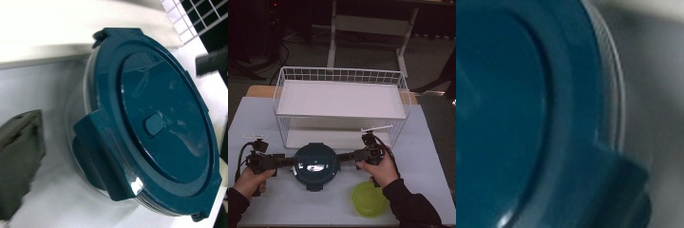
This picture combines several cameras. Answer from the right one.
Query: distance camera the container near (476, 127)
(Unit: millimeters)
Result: Roughly 159mm.
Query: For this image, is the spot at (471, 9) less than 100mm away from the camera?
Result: No
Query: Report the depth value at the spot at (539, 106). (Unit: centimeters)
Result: Depth: 14.5cm.
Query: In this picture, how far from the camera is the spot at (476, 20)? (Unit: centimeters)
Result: I'd say 17.9cm.
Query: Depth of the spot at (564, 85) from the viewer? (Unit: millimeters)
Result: Estimated at 143mm.
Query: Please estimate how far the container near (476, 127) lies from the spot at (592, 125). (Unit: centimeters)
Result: About 4.7cm apart.
